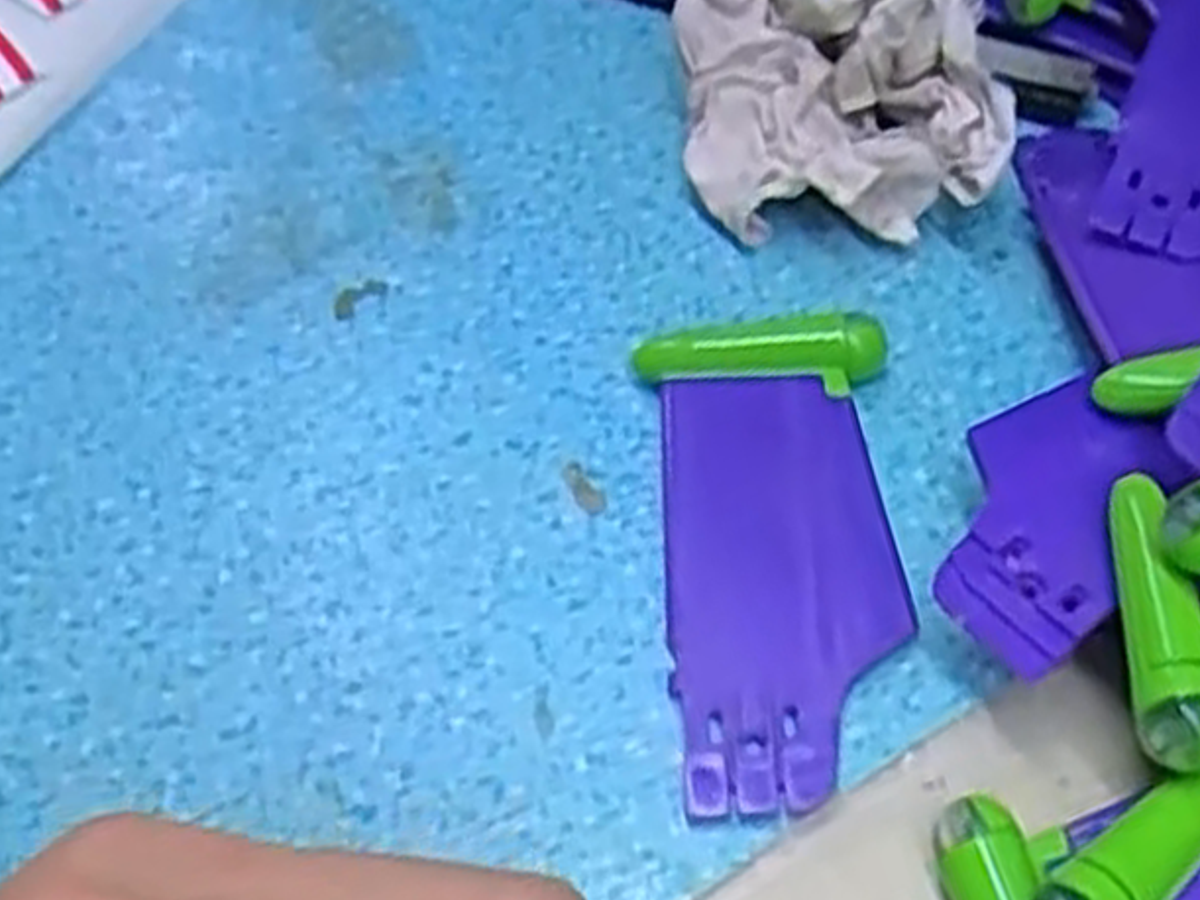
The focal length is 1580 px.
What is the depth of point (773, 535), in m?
0.254
